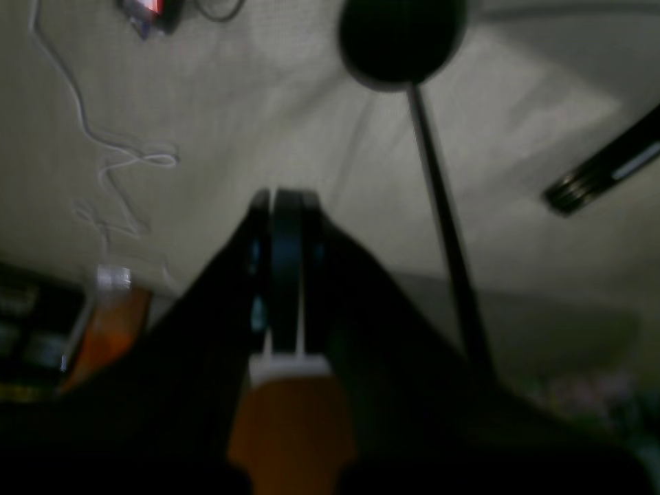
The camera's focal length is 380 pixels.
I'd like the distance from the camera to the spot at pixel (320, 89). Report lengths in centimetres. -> 61.5 centimetres
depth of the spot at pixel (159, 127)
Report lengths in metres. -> 0.666 metres
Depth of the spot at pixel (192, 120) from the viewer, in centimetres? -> 65.6 centimetres
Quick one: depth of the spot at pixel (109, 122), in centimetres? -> 66.0 centimetres
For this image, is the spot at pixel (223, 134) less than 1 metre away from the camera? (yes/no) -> Yes
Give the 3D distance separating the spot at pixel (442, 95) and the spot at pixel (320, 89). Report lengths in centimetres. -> 19.3 centimetres
